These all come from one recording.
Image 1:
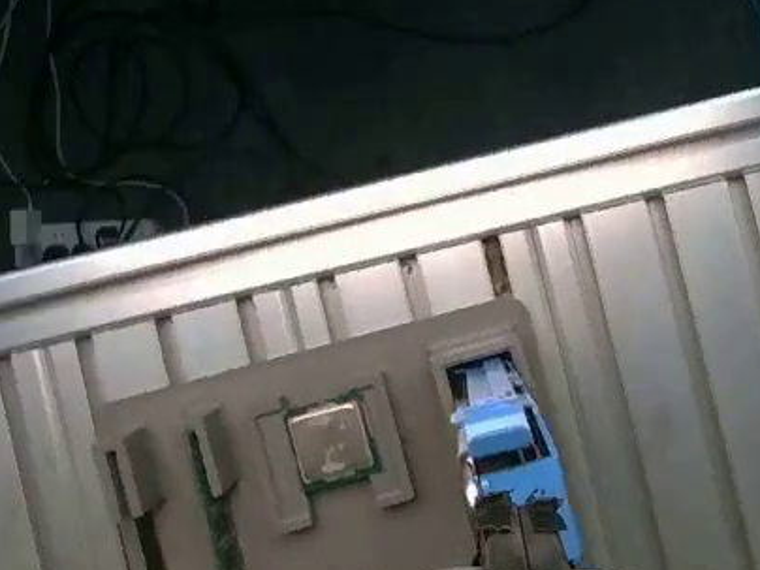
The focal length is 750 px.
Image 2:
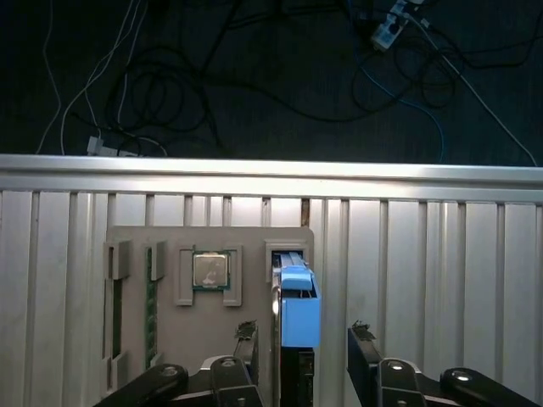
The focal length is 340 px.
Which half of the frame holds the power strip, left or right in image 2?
right
